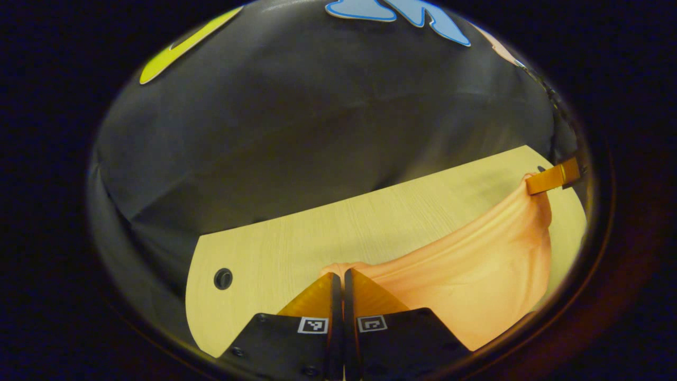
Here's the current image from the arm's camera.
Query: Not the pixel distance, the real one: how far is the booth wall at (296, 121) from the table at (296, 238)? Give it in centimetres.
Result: 25.7
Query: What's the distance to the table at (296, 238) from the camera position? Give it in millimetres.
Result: 327
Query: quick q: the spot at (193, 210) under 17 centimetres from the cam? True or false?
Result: False
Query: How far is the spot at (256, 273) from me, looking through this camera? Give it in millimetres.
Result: 271
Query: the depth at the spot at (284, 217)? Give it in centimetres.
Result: 38.0
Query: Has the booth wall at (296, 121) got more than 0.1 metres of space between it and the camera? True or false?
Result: True
